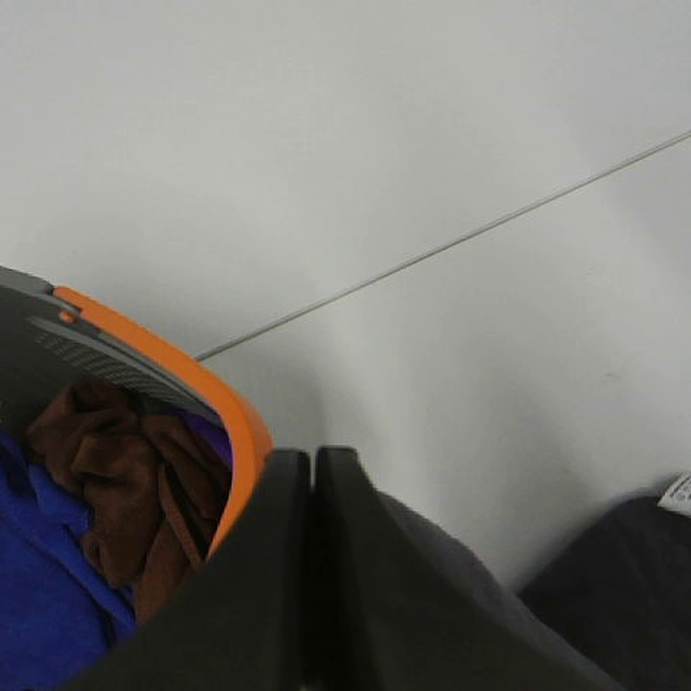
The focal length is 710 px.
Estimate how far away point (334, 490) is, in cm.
10.0
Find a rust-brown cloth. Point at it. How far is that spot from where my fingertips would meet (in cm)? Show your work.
Where the fingertips would meet: at (307, 500), depth ≈ 12.1 cm
Rust-brown cloth: at (153, 481), depth ≈ 39.9 cm
Ahead = object depth - fingertip depth = 39.9 - 12.1 = 27.8 cm
Right of the fingertips ≈ -8.7 cm
Down from the fingertips ≈ 6.2 cm
Total distance = √(ahead² + right² + down²) = √(27.8² + (-8.7)² + 6.2²) = 29.8 cm
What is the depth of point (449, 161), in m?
0.517
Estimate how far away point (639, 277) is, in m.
0.445
